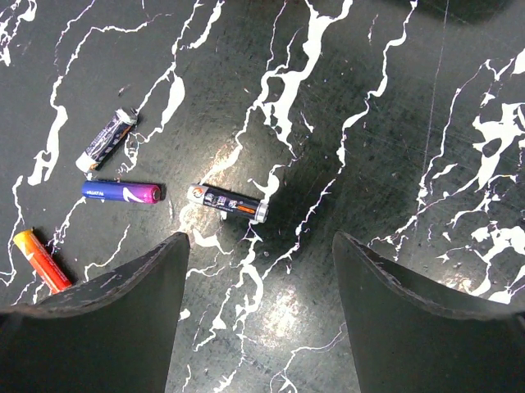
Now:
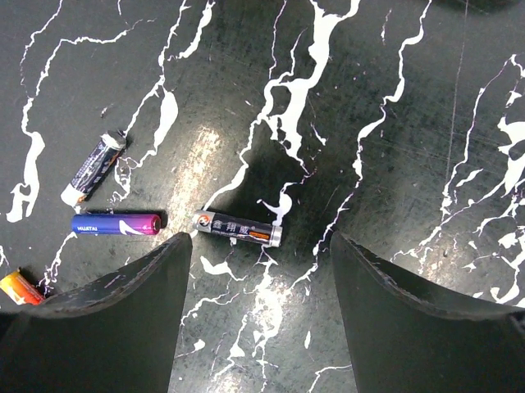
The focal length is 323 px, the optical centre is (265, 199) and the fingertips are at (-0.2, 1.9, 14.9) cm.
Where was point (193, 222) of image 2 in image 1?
[187, 193]
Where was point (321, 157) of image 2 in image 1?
[308, 143]
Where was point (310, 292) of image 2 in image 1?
[290, 271]
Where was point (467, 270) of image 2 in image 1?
[440, 261]
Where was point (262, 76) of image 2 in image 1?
[260, 67]
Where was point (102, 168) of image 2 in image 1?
[114, 140]
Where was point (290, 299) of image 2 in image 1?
[272, 276]
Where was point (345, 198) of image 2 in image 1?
[328, 183]
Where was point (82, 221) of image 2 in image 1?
[91, 186]
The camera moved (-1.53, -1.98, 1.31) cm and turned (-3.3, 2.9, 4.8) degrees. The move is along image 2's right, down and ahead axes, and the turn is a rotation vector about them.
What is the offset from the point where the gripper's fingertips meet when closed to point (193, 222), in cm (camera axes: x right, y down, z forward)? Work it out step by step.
Match in image 1: (187, 193)
Lens distortion: small
Without the rotation = (187, 193) rotated by (3.3, -2.9, -4.8) degrees = (168, 182)
Shift in y = 182 - 222 = -40 px
Pixels from centre = 182 - 199 = -17 px
Depth = (focal length × move down - pixels from centre × move ahead) / shift = (323 × (-1.98) - (-17) × 1.31) / (-40) = (-639.54 - (-22.27)) / (-40) = -617.27 / (-40) = 15.4 cm
Right of the camera = (x - centre x) × depth / focal length = (193 - 265) × 15.4 / 323 = -3.4 cm
Down from the camera = (y - centre y) × depth / focal length = (222 - 199) × 15.4 / 323 = 1.1 cm
From the fingertips = (right, down, depth) - fingertips = (-3.4, 1.1, 15.4) - (-0.2, 1.9, 14.9) = (-3.2, -0.8, 0.5) cm
Between the fingers? maybe
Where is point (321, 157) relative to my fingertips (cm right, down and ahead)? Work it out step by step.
Match in image 1: (308, 143)
Lens distortion: small
Without the rotation = (308, 143) rotated by (3.3, -2.9, -4.8) degrees = (286, 121)
Shift in y = 121 - 157 = -36 px
Pixels from centre = 121 - 199 = -78 px
Depth = (focal length × move down - pixels from centre × move ahead) / shift = (323 × (-1.98) - (-78) × 1.31) / (-36) = (-639.54 - (-102.18)) / (-36) = -537.36 / (-36) = 14.9 cm
Right of the camera = (x - centre x) × depth / focal length = (321 - 265) × 14.9 / 323 = 2.6 cm
Down from the camera = (y - centre y) × depth / focal length = (157 - 199) × 14.9 / 323 = -1.9 cm
From the fingertips = (right, down, depth) - fingertips = (2.6, -1.9, 14.9) - (-0.2, 1.9, 14.9) = (2.8, -3.8, 0.0) cm
Between the fingers? no
